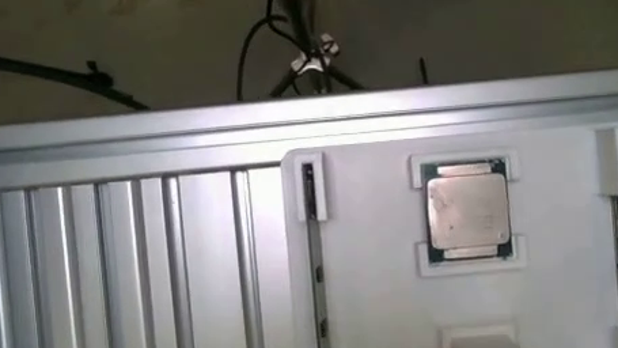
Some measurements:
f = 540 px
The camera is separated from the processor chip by 11 inches.
